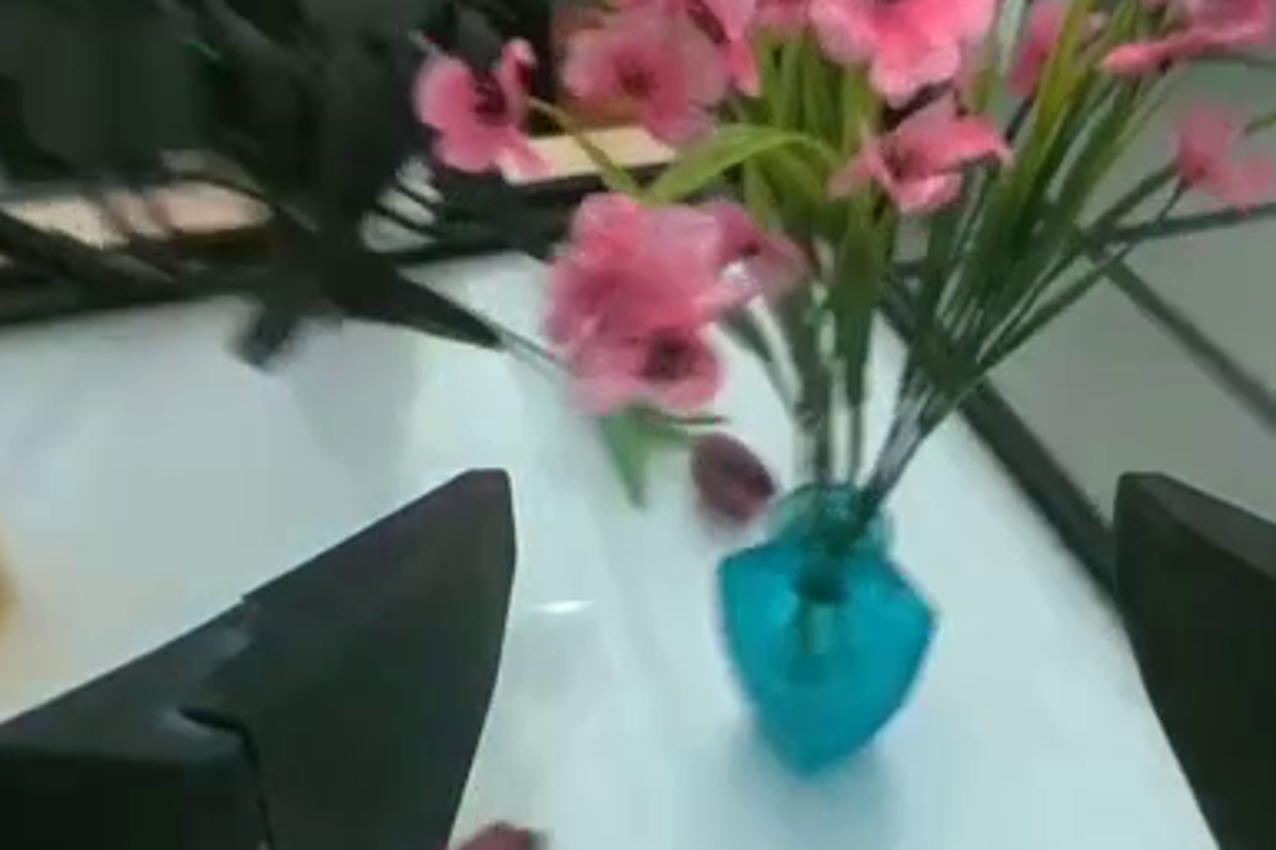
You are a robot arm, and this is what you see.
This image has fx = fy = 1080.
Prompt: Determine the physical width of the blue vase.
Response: Approximately 8.1 centimetres.

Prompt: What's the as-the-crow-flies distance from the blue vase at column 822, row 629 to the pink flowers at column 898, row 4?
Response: Approximately 26.0 centimetres.

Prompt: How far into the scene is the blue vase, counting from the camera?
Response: Approximately 40.7 centimetres.

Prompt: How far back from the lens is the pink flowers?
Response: Approximately 22.2 centimetres.

